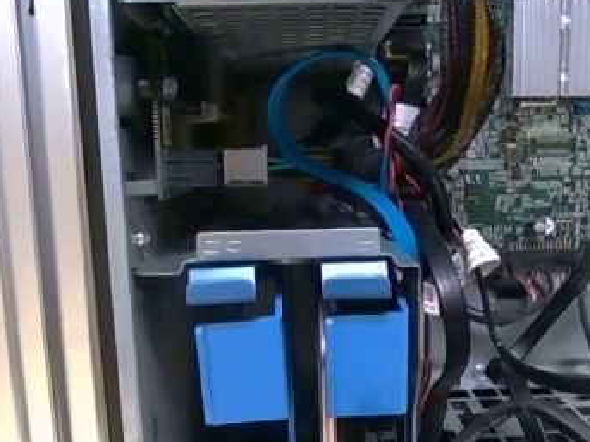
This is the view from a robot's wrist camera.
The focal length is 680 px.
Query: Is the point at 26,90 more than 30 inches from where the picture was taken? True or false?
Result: false
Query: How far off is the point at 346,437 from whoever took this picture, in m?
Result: 0.174 meters from the camera.
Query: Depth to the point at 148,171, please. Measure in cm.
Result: I'd say 17.6 centimeters.
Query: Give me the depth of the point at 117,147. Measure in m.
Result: The camera is 0.148 meters from the point at 117,147.
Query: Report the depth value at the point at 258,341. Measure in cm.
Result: Roughly 16.5 centimeters.
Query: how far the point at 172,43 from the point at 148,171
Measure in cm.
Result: Roughly 3.4 centimeters.
